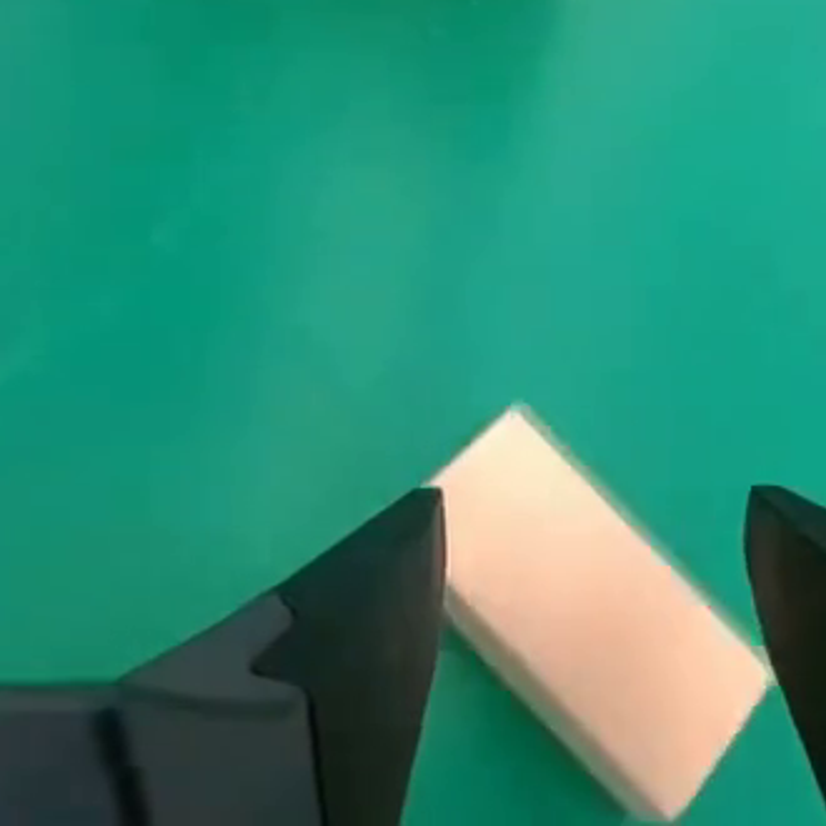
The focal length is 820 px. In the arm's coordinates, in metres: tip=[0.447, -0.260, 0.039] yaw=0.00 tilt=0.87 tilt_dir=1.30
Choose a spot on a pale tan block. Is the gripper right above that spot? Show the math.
Pale tan block: pixel (591, 632)
Spot straight below the gripper: (530, 567)
Gap right in the image: about 0.011 m
Gap up in the image: about -0.009 m
Image right, in the arm's axes = (cos(yaw), sin(yaw)) = (cos(0.00), sin(0.00)) = (1.000, 0.000)
Image up, in the arm's axes = (-sin(yaw), cos(yaw)) = (0.000, 1.000)
Move = gap right * image right + gap up * image up = 0.011 * (1.000, 0.000) + (-0.009) * (0.000, 1.000) = (0.011, -0.009) m
Target = tip + move = (0.447, -0.260) + (0.011, -0.009) = (0.458, -0.269) m
Distance to move = sqrt(0.011^2 + (-0.009)^2) = 0.014 m
Lined up (within 0.02 m)? 0.014 < 0.02, so yes
